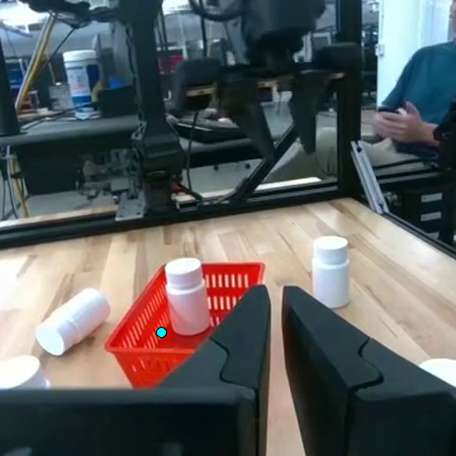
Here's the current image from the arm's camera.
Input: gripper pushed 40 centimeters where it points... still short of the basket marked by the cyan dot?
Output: no
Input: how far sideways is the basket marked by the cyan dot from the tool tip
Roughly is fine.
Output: left by 9 centimeters
